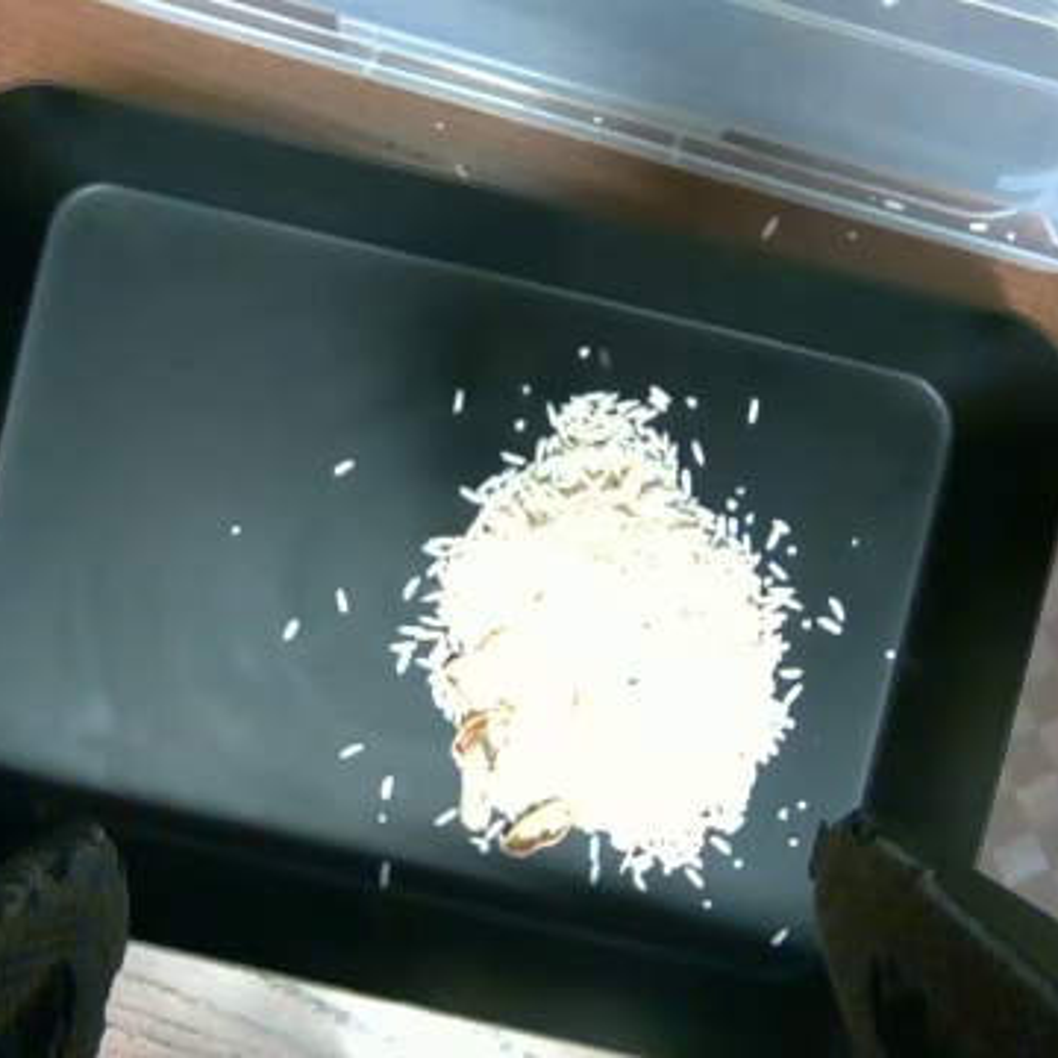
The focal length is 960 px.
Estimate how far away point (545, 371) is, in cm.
25.3
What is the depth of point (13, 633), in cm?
25.4
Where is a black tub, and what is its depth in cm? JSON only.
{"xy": [207, 312], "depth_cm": 25.2}
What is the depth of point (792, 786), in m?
0.256
